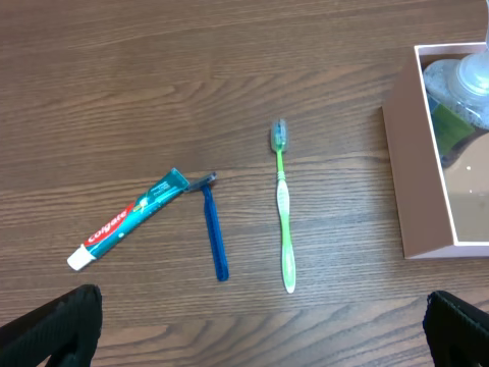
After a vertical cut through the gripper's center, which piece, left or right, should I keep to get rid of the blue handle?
right
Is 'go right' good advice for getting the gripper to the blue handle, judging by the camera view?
no
